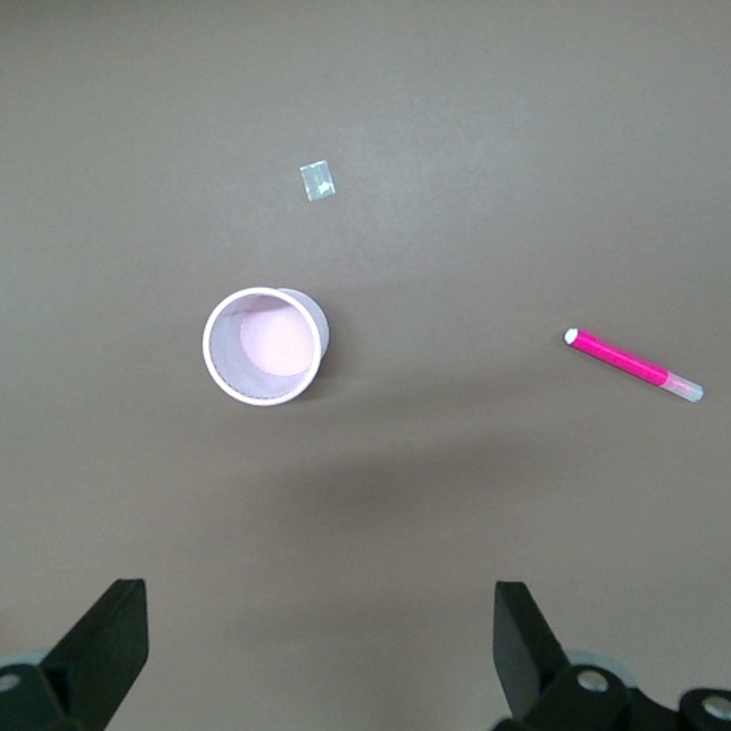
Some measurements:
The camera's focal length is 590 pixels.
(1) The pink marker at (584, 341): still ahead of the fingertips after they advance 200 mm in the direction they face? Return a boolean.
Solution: true
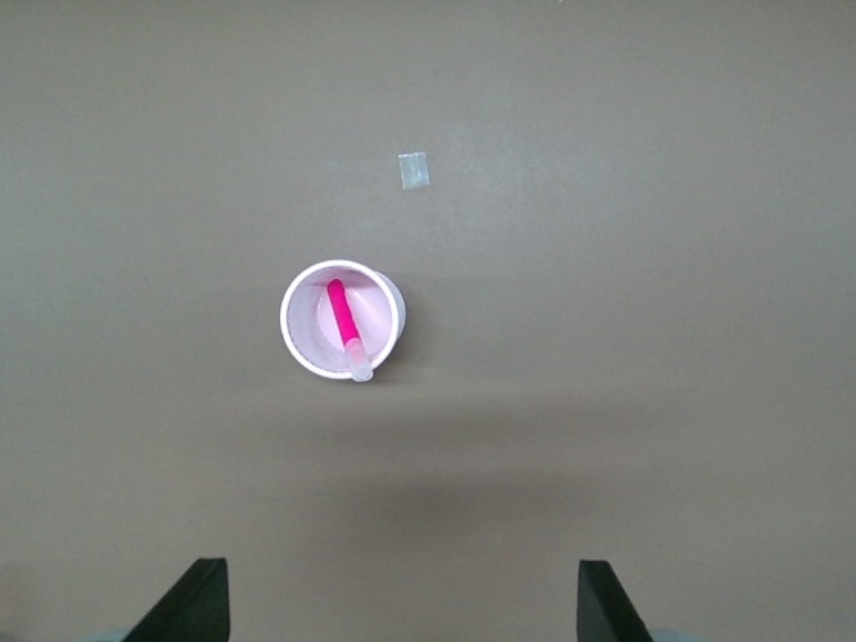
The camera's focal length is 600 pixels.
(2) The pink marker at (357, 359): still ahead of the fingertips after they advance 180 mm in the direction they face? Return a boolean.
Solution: true
